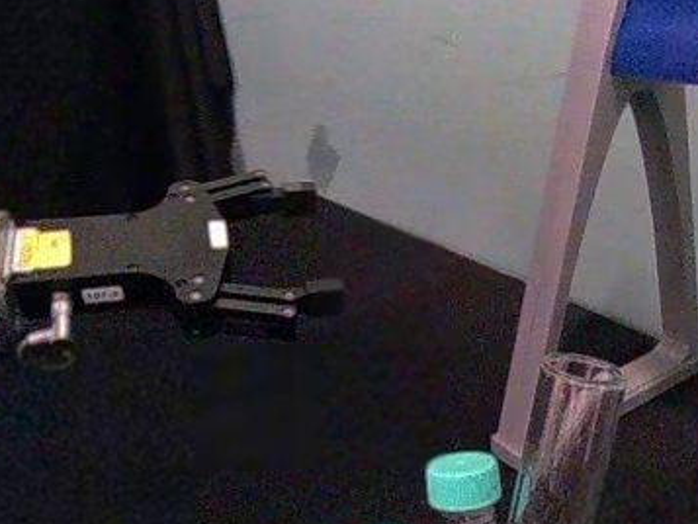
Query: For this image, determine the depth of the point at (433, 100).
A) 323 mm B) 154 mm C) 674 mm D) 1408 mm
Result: C
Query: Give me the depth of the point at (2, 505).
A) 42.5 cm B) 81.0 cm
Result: A
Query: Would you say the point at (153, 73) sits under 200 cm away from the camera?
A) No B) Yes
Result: B
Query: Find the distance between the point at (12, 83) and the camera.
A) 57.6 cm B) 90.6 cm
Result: B
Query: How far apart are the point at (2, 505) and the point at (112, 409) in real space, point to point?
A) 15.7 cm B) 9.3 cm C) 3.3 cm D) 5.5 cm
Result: B
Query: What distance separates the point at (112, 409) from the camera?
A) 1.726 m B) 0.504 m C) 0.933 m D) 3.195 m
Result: B
